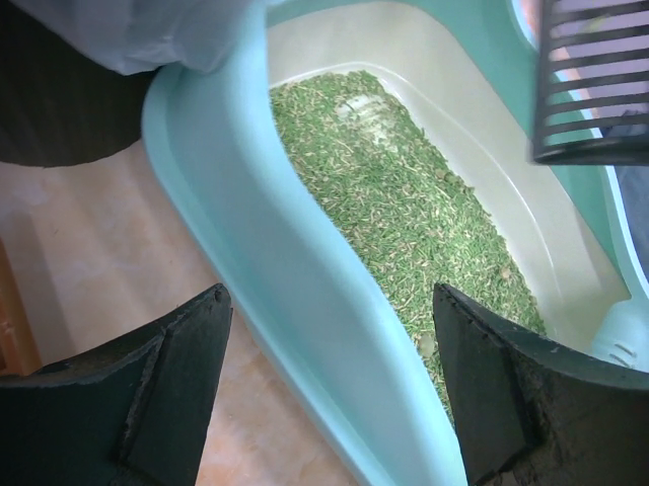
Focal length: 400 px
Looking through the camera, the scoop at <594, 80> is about 0.204 meters away.
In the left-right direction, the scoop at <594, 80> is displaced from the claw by 0.136 meters to the right.
